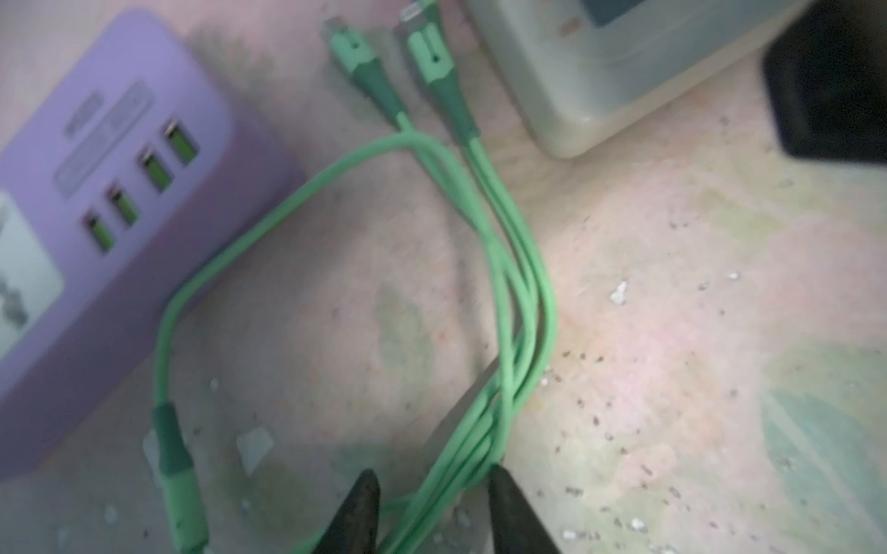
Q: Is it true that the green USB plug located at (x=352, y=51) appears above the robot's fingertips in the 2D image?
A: yes
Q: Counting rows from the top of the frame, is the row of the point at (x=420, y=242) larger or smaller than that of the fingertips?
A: smaller
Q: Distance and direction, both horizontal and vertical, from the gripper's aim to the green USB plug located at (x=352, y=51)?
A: 26 mm left, then 109 mm up
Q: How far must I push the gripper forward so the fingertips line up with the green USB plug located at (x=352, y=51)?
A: about 60 mm
